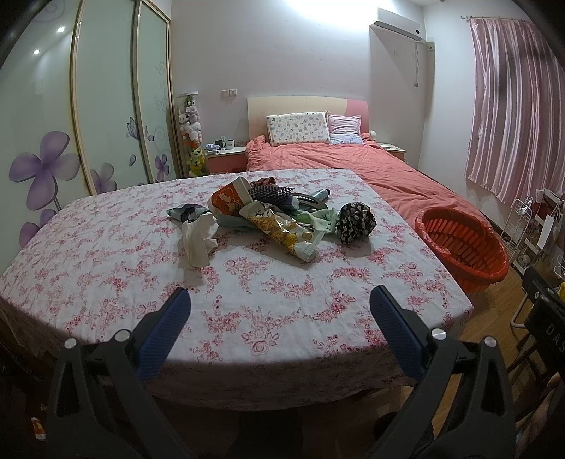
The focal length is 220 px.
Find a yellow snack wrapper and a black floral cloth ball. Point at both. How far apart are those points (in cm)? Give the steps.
Yellow snack wrapper: pixel (301, 241), depth ≈ 32.6 cm
Black floral cloth ball: pixel (356, 220), depth ≈ 34.0 cm
Gap in the image plane ≈ 9.8 cm
Depth gap = 34.0 - 32.6 = 1.4 cm
Total distance = sqrt(gap in the image plane^2 + depth gap^2) = sqrt(9.8^2 + 1.4^2) = 9.9 cm
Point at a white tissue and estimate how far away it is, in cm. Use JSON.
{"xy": [198, 243], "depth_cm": 30.2}
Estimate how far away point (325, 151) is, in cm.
194.3
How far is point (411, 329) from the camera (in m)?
0.07
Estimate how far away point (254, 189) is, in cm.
39.1
